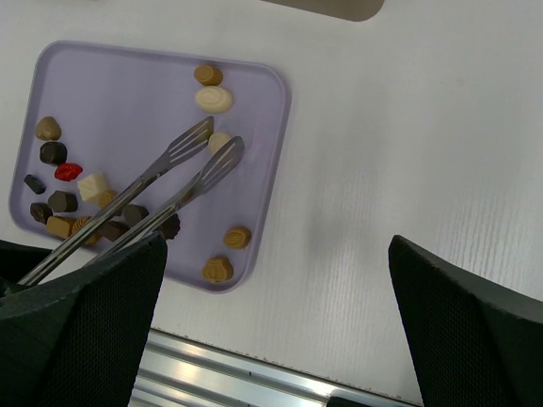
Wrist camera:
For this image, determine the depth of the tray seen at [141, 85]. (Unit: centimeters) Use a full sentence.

The distance between the lens and the tray seen at [141, 85] is 39.1 cm.

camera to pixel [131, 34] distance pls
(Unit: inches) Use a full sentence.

From the viewpoint of this photo, pixel [131, 34] is 15.7 in away.

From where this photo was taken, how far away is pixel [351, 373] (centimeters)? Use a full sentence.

In camera coordinates, pixel [351, 373] has a depth of 31.9 cm.

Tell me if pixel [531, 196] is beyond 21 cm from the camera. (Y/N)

Y

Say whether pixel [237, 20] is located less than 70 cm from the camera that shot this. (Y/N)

Y

